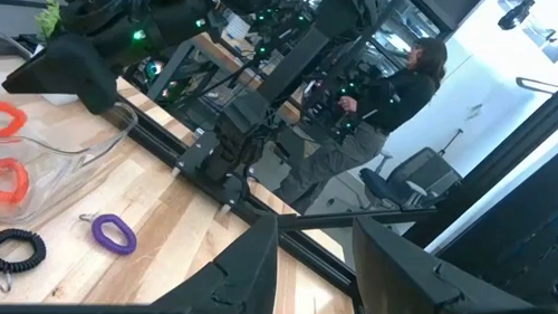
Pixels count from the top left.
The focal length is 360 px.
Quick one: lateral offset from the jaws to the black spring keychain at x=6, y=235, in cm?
left 27.3
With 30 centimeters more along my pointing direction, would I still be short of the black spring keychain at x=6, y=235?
No.
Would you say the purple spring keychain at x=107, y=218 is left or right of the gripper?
left
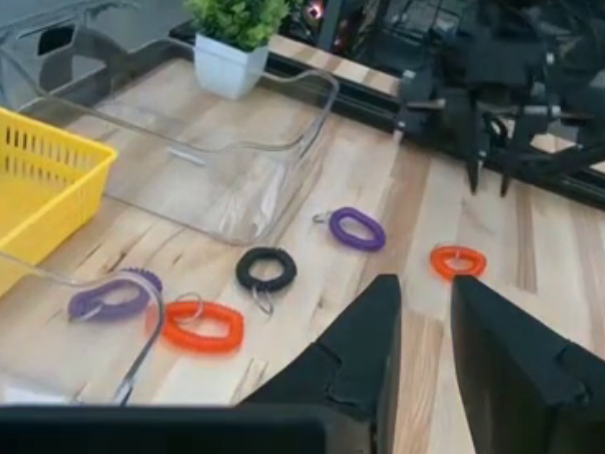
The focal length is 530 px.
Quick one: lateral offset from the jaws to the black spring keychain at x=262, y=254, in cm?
left 11.1
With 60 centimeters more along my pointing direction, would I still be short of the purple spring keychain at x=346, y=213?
No.
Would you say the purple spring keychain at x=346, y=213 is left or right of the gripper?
left
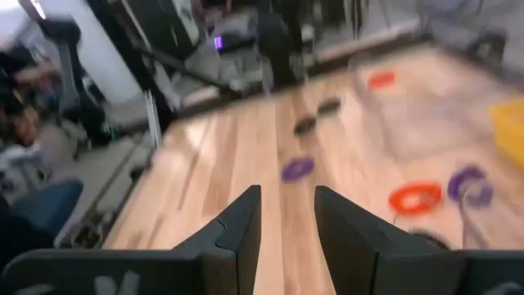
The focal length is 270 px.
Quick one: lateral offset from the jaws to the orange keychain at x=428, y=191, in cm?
right 19.2
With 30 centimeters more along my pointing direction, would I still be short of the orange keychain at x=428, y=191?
No.
